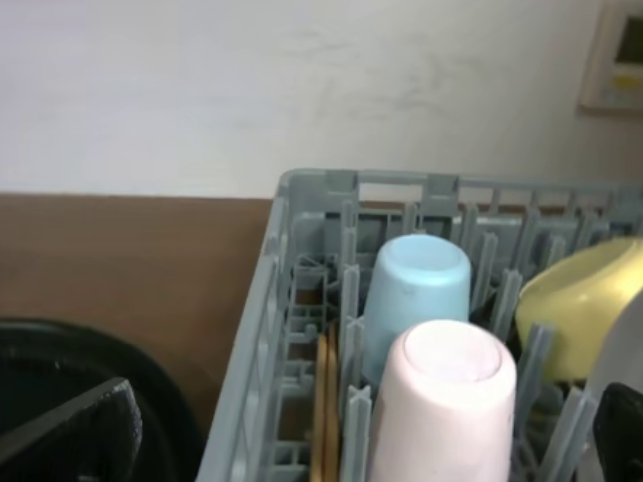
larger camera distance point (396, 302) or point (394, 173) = point (394, 173)
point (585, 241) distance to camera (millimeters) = 419
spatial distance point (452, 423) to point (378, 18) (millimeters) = 477
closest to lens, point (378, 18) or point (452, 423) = point (452, 423)
